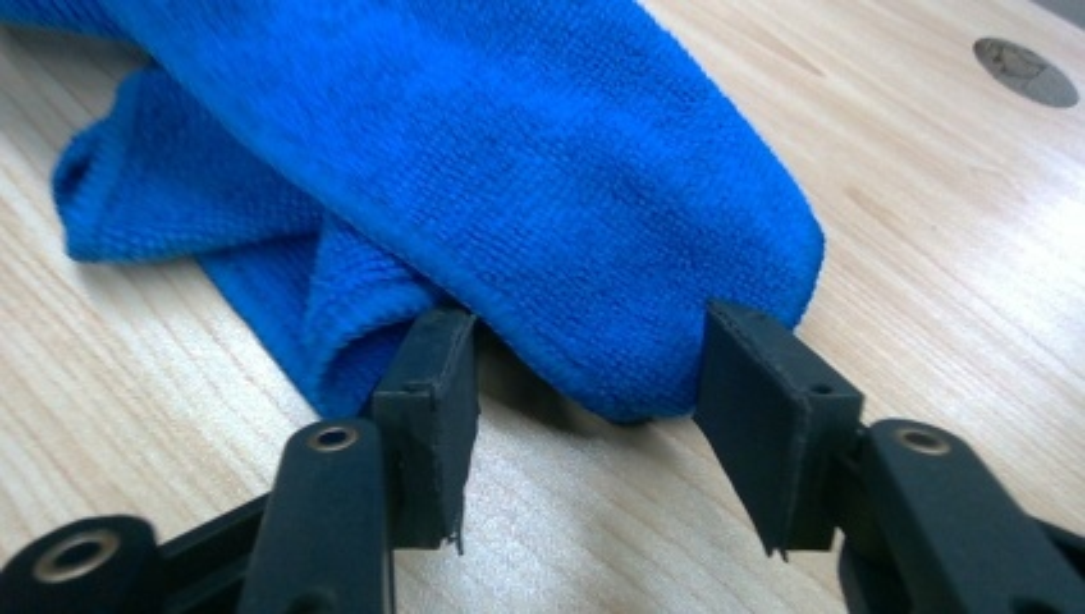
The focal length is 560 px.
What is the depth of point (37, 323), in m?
0.106
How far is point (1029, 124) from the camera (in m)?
0.227
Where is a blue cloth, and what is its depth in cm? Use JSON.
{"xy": [518, 154], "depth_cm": 11.1}
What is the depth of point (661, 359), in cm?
9.7
